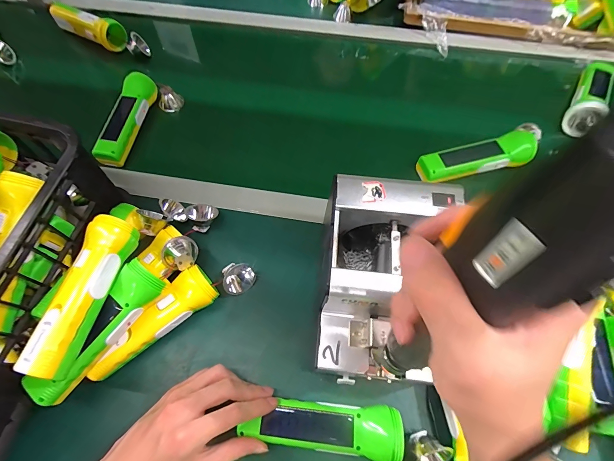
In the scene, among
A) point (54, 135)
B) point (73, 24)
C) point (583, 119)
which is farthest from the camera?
point (73, 24)

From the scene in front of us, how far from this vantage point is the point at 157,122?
1.766 feet

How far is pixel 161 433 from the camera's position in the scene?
262 millimetres

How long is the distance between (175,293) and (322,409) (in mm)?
206

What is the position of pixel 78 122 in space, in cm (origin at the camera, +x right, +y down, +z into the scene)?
(-60.3, -28.2, 79.7)

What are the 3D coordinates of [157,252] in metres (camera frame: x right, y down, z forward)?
(-0.186, 0.029, 0.371)

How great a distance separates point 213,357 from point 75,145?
280 mm

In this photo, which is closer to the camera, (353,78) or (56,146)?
(56,146)

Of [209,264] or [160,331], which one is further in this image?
[209,264]

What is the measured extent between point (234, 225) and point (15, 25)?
700 millimetres

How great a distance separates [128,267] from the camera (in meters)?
0.320

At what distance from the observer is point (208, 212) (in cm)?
43.1

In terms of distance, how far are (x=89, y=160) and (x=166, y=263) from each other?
14.2cm

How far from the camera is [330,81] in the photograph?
0.788 metres

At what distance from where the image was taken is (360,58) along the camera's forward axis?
29.88 inches

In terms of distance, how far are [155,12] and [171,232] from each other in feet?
2.001

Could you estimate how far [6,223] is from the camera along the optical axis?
0.287 meters

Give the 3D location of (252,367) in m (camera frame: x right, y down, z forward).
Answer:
(-0.067, 0.166, 0.363)

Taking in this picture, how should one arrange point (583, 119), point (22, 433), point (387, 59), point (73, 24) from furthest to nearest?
point (387, 59)
point (73, 24)
point (583, 119)
point (22, 433)

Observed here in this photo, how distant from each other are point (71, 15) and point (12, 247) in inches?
22.52

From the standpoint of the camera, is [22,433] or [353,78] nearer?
[22,433]

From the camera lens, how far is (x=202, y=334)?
0.367 meters

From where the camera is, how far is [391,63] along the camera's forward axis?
782 mm
